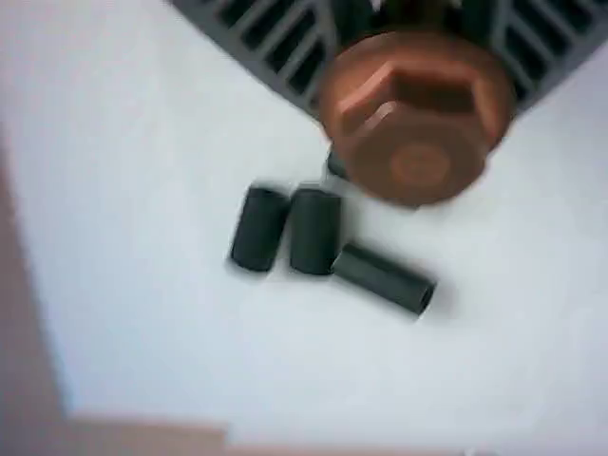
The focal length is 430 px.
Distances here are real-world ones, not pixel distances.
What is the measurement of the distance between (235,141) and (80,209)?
11.2 cm

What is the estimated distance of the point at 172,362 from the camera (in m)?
0.27

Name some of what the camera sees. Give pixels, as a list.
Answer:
- bolt (413, 114)

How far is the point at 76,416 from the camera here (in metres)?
0.24

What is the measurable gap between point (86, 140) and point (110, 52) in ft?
0.21

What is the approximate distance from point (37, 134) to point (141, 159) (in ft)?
0.20

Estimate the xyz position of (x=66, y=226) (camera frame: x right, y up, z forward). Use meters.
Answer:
(-0.137, -0.002, 0.261)

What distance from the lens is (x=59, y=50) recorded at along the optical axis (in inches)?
10.87

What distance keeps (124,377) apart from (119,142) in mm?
147

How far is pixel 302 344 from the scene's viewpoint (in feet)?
1.00

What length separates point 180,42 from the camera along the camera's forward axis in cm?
30.9

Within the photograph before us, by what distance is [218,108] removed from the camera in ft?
1.02

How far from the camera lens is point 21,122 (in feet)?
0.85

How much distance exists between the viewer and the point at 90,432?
0.24m

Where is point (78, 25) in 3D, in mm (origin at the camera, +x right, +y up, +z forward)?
(-141, 129, 284)
